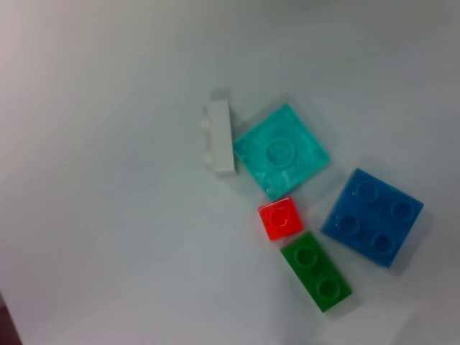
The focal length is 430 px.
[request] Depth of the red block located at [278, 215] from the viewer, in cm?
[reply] 18.9 cm
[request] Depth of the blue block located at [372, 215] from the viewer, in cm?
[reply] 18.5 cm
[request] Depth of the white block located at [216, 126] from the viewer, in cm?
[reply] 19.1 cm
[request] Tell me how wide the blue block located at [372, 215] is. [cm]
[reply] 3.1 cm
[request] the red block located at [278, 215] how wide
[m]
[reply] 0.015 m
